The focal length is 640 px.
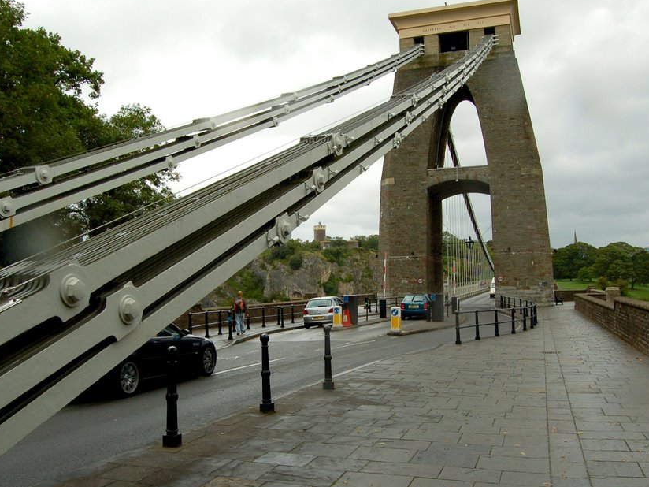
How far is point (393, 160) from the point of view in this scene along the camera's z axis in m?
42.2

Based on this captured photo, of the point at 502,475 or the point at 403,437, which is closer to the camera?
the point at 502,475

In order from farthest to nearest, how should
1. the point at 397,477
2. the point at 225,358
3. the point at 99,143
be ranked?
the point at 99,143 → the point at 225,358 → the point at 397,477

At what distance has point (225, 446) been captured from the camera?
5.96 m

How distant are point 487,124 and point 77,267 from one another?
1597 inches

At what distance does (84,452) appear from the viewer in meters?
6.29

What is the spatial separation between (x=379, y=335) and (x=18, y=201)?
13.2m

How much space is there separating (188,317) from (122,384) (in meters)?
12.4

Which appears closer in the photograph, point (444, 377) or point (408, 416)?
point (408, 416)

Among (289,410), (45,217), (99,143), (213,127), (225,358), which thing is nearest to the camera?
(289,410)

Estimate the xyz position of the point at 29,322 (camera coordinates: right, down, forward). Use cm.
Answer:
(-152, 41, 333)

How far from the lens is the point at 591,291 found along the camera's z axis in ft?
124

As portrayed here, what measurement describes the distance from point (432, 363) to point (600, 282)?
5593 centimetres

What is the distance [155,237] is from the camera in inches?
167

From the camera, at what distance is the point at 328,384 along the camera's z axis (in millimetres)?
8921

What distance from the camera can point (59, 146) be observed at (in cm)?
1834

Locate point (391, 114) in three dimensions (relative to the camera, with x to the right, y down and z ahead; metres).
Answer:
(1.05, -2.04, 10.15)

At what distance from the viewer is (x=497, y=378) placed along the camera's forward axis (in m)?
9.87

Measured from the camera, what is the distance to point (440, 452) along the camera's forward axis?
5.66 m

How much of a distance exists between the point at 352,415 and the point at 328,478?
7.47 feet

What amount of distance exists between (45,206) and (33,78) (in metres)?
12.0

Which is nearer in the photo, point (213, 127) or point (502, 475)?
point (502, 475)

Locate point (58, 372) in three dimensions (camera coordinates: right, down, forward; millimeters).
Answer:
(-1492, 723, 3618)
